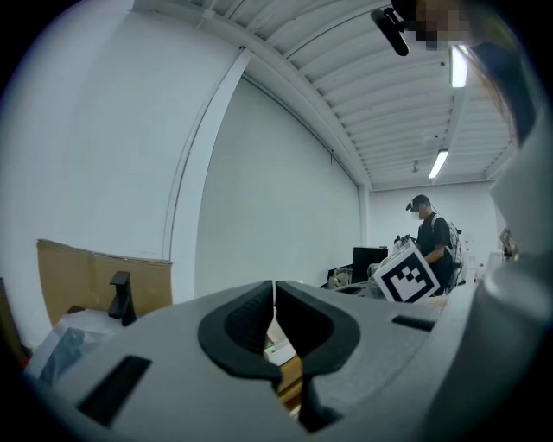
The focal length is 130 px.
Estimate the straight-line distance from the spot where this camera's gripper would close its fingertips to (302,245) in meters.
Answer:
1.282

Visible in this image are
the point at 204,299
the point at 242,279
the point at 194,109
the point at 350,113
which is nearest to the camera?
the point at 204,299

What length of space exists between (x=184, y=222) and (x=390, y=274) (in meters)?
0.604

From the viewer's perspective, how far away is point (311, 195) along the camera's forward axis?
1518 mm

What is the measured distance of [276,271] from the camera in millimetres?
1068

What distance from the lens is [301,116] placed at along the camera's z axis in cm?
147.8

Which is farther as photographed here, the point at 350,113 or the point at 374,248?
the point at 350,113

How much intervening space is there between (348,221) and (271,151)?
221.7 cm

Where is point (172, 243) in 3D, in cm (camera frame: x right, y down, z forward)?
(-39.6, 9.8, 41.9)

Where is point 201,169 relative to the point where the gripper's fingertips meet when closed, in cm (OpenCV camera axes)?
(-33.2, -26.9, 39.8)

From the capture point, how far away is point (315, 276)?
151.1cm

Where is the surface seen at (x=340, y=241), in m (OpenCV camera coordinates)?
(1.158, 0.405, 2.142)

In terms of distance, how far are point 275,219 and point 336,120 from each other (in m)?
2.005

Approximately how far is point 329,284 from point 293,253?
3.246ft

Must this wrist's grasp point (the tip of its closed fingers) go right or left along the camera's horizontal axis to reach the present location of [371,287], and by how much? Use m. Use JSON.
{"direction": "right", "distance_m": 0.131}

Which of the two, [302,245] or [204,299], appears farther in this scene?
[302,245]

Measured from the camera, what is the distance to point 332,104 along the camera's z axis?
1.507 metres

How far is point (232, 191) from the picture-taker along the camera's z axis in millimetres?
830

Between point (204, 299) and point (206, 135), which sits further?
point (206, 135)

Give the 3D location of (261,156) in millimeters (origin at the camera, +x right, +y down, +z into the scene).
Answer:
(-117, -515, 1018)

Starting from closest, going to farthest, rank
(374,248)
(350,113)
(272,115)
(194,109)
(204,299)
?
(204,299)
(194,109)
(272,115)
(374,248)
(350,113)

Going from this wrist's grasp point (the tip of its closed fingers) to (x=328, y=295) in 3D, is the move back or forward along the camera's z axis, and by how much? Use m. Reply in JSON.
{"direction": "back", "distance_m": 0.034}

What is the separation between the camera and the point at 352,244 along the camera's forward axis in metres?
2.636

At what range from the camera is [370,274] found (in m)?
0.175

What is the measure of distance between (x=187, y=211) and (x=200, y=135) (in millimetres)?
363

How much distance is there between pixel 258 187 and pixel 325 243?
48.53 inches

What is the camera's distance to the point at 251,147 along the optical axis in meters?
0.946
